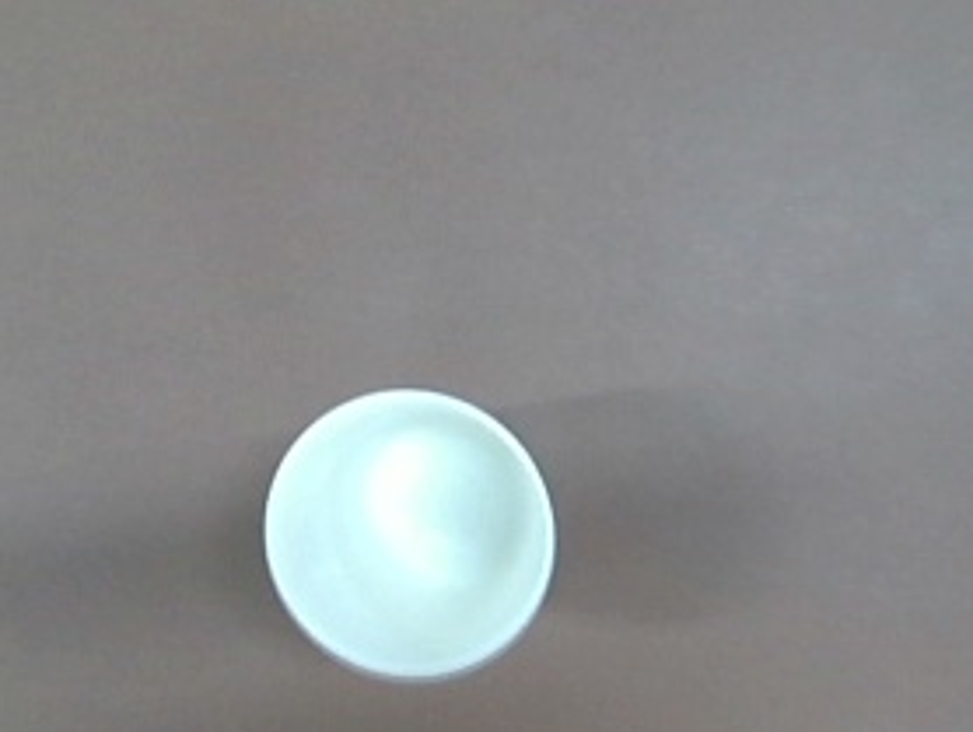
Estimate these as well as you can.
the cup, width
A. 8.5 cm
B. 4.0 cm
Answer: A. 8.5 cm
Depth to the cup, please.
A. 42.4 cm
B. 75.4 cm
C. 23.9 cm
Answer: A. 42.4 cm
